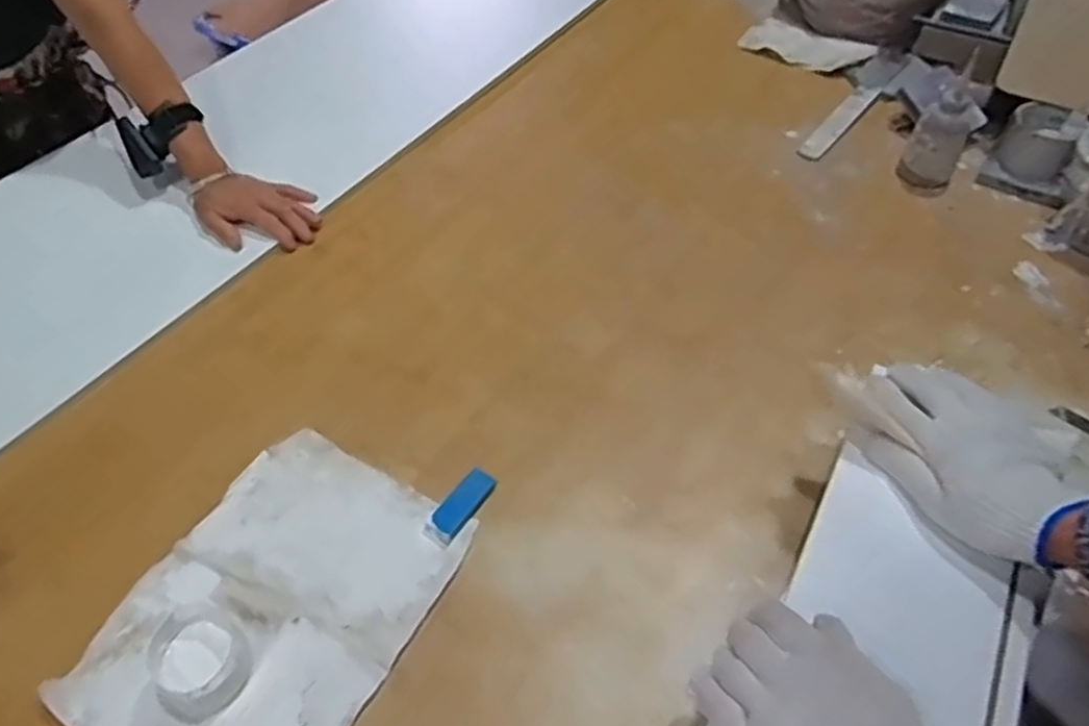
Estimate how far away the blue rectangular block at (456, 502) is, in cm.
65.9
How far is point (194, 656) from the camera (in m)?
0.54
